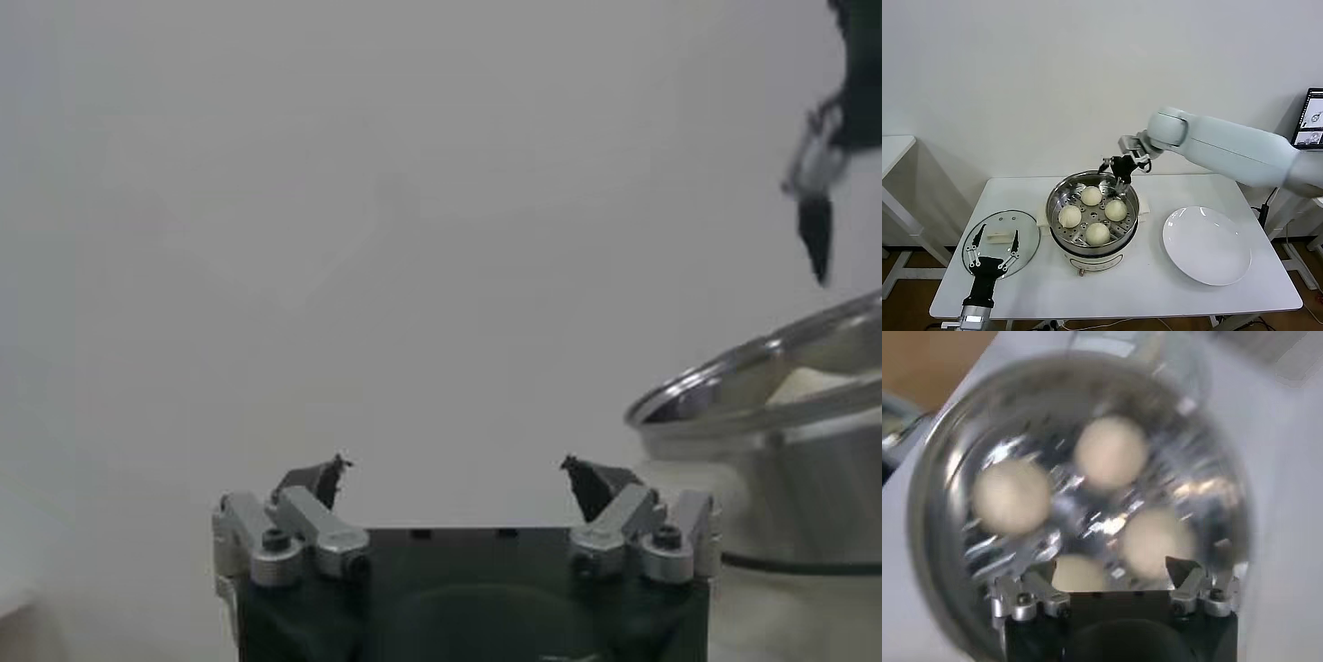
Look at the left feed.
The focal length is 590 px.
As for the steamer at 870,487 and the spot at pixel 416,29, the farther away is the spot at pixel 416,29.
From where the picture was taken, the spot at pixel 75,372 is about 60 centimetres away.
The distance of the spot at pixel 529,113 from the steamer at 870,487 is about 45 centimetres.
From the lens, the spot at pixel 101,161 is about 59 centimetres away.
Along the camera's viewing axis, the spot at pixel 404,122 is 58 centimetres out.
